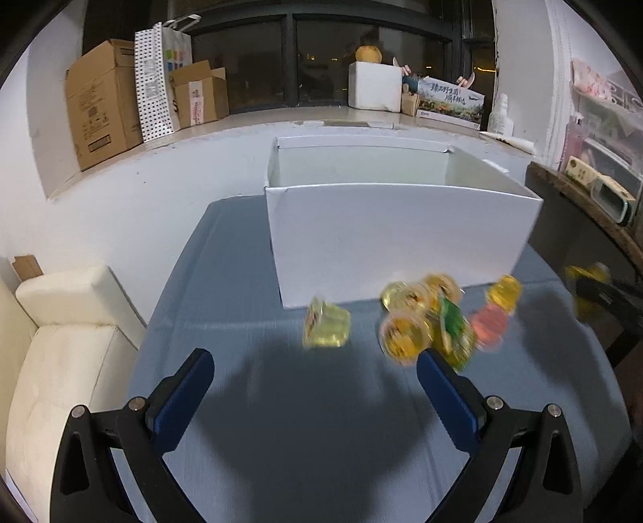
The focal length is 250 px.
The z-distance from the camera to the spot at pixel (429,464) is 12.3 centimetres.
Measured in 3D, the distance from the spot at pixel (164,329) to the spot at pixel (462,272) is 31.5 centimetres.
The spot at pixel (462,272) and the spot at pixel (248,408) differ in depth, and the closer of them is the spot at pixel (248,408).
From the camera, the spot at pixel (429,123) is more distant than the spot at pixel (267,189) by 36.4 centimetres.
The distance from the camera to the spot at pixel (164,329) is 21.3 centimetres.
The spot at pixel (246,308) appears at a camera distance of 23.4 centimetres.
